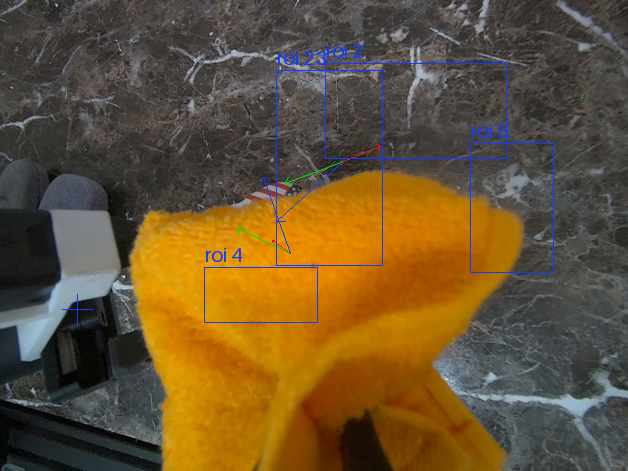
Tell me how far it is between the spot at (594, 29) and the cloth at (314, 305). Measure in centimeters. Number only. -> 30.6
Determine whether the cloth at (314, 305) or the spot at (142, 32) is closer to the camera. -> cloth at (314, 305)
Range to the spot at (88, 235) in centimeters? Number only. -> 11.9
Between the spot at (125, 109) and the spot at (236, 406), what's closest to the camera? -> spot at (236, 406)
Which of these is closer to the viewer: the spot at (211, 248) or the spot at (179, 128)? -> spot at (211, 248)
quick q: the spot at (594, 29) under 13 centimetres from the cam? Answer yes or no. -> No.
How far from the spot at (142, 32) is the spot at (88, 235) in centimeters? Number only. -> 31.8
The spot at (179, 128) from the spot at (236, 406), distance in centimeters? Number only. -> 29.3
